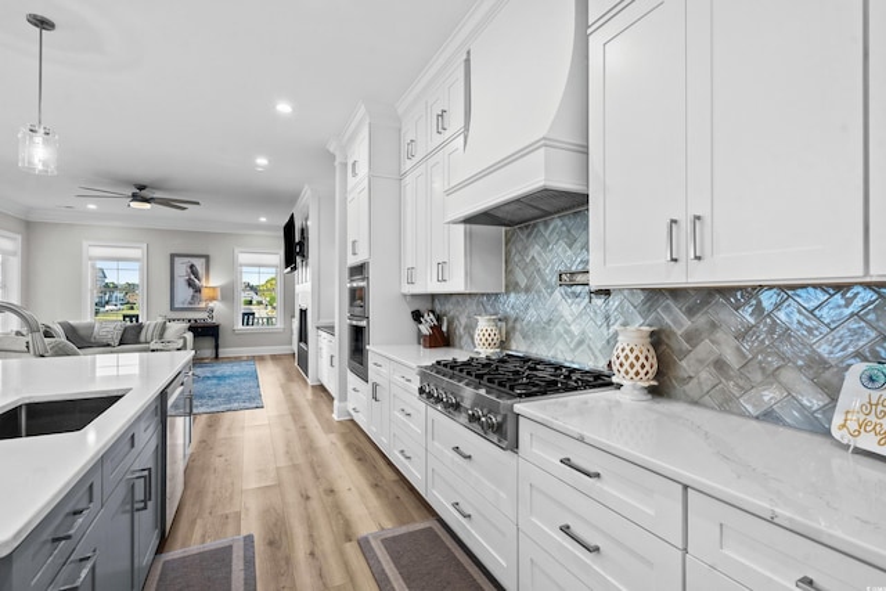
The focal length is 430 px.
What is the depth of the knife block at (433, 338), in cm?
336.3
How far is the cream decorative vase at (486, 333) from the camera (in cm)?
271.9
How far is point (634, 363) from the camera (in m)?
1.68
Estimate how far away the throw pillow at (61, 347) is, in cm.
435.9
